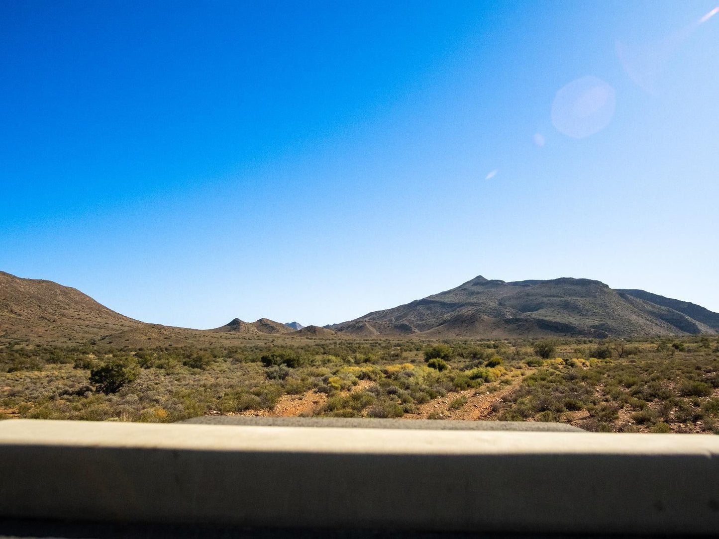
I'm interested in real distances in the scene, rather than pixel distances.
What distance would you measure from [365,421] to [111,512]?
3310mm

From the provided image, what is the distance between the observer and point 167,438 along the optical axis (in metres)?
3.19

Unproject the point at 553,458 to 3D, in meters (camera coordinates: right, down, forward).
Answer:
(1.59, 1.55, 2.96)

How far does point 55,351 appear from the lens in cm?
3866

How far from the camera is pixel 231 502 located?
10.1 feet

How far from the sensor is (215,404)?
13008 mm

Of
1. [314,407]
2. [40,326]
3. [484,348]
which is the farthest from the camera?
[40,326]

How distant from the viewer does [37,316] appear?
7719 centimetres

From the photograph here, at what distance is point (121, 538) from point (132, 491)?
0.35 meters

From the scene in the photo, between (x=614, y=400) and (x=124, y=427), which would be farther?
(x=614, y=400)

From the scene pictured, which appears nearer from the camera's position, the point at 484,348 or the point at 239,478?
the point at 239,478

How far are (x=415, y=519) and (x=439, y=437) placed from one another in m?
0.67

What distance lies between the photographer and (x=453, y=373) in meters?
21.8

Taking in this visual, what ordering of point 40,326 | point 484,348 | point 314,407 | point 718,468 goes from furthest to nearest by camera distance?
point 40,326 → point 484,348 → point 314,407 → point 718,468

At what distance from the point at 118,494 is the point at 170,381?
1811cm

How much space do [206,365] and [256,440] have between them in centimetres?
2740

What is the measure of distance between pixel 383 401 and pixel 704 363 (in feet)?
63.9

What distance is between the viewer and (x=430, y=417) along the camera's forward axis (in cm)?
1184

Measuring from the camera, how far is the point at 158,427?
3463 millimetres

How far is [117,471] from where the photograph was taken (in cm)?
313

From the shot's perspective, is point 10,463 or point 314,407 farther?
point 314,407

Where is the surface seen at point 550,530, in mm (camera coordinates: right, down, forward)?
(1580, 2168, 2996)

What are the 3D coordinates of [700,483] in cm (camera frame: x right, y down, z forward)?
(278, 174, 295)
